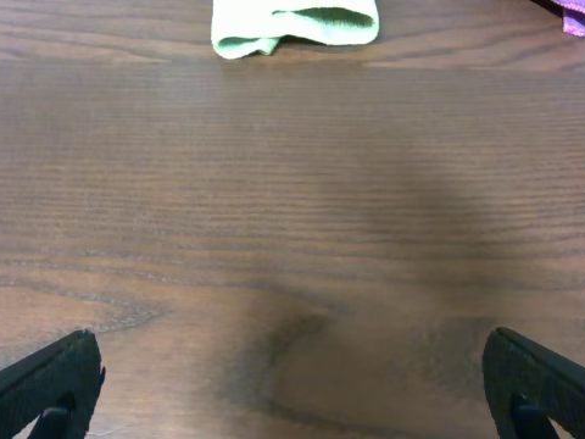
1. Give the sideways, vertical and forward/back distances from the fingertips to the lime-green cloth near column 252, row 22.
0.024 m to the left, then 0.081 m up, then 0.233 m forward
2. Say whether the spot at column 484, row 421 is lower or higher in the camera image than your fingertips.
lower
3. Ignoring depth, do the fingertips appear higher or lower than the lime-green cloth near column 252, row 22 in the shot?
lower
